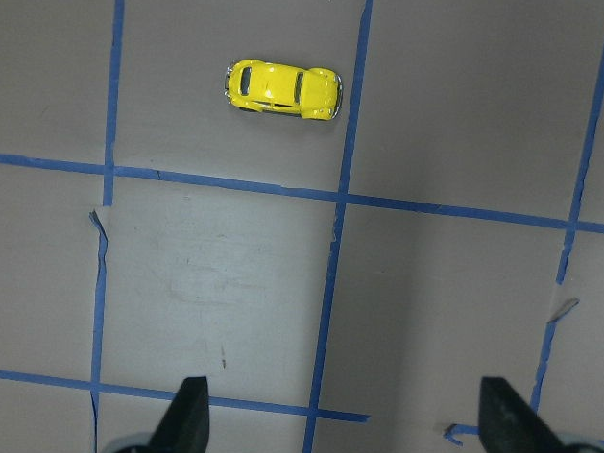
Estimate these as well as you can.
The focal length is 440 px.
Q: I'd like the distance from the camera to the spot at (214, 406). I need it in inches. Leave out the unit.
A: 19.5
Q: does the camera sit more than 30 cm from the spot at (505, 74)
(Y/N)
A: Y.
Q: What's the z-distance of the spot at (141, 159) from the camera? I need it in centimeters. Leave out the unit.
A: 45.8
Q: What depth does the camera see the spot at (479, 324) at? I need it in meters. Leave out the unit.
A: 0.476
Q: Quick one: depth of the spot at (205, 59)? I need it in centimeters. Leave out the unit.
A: 44.4
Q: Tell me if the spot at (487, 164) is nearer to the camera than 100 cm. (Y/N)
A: Y.
